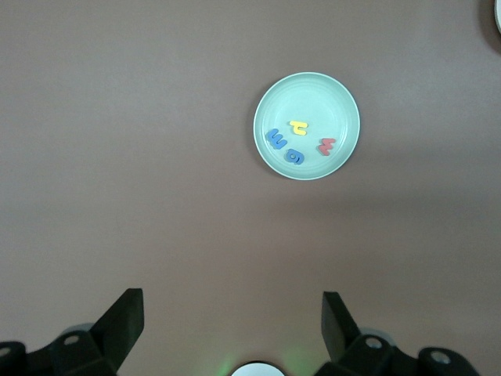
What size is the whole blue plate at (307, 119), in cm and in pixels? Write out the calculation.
Physical span ≈ 20.0 cm
Edge pixels: (306, 72), (306, 179)
Span in pixels = 179 - 72 = 107 px
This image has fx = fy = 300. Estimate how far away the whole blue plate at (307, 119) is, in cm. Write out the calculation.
Depth = focal length × physical span / span in pixels = 300 × 20.0 / 107 = 56.1 cm
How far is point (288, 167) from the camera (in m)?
0.604
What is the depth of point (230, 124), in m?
0.594
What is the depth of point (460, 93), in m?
0.579
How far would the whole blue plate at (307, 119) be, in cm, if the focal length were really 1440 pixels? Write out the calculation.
Depth = focal length × physical span / span in pixels = 1440 × 20.0 / 107 = 269.2 cm
